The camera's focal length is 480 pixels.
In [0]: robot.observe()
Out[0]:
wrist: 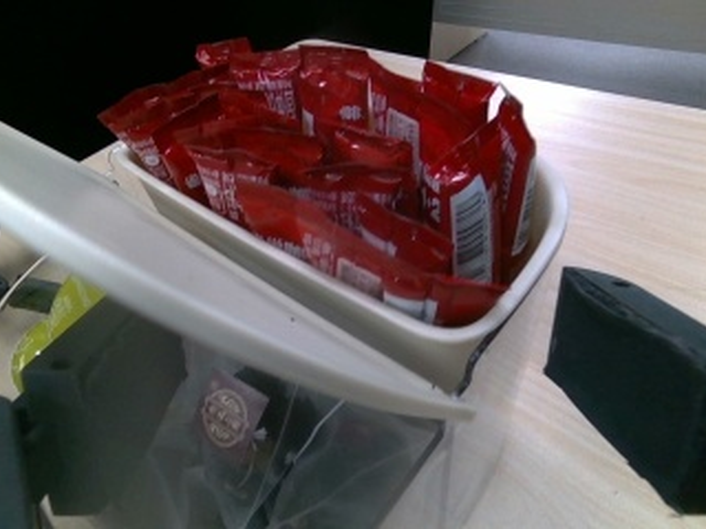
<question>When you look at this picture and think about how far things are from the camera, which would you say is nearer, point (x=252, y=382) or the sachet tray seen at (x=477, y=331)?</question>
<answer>The sachet tray seen at (x=477, y=331).</answer>
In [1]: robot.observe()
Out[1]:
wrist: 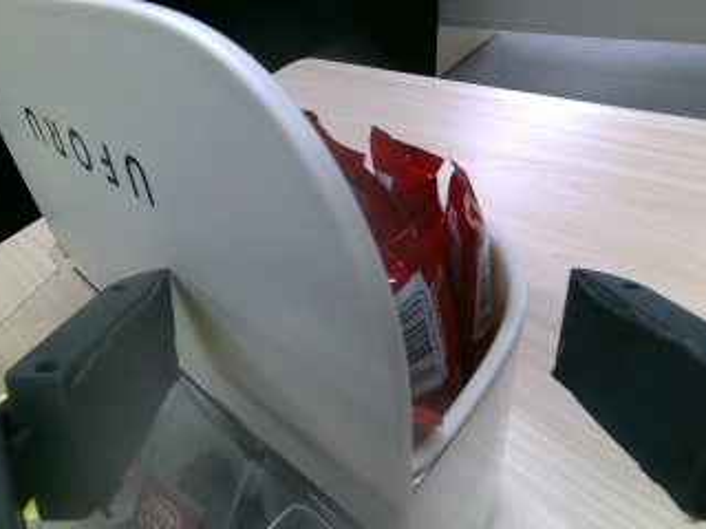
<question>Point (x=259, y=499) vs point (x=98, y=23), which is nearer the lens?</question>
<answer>Point (x=98, y=23).</answer>
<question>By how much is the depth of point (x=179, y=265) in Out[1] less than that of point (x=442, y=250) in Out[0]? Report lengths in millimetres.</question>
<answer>26 millimetres.</answer>
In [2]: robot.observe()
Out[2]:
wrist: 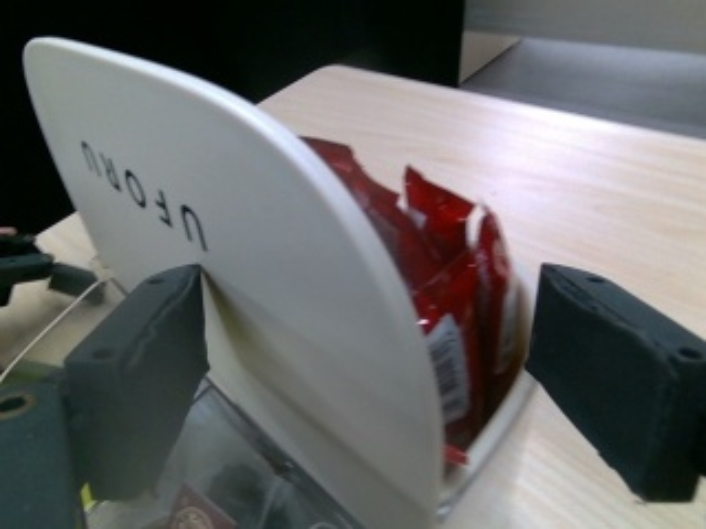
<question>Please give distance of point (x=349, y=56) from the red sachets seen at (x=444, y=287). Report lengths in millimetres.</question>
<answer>1097 millimetres.</answer>
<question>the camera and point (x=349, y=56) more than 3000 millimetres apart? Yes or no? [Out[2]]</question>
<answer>No.</answer>
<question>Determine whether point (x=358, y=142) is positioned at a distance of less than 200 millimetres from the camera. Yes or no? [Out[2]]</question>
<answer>No.</answer>
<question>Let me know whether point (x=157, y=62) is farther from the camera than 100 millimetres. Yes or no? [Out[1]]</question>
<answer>No.</answer>
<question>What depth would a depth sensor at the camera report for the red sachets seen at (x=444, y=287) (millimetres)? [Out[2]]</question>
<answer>108 millimetres.</answer>
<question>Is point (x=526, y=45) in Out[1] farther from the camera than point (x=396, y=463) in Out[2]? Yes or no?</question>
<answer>Yes.</answer>
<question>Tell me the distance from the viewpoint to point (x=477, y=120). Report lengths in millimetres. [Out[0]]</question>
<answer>132 millimetres.</answer>
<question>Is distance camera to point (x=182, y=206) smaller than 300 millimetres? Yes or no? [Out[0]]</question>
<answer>Yes.</answer>
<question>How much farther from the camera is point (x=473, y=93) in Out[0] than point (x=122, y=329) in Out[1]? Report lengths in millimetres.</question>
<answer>64 millimetres.</answer>
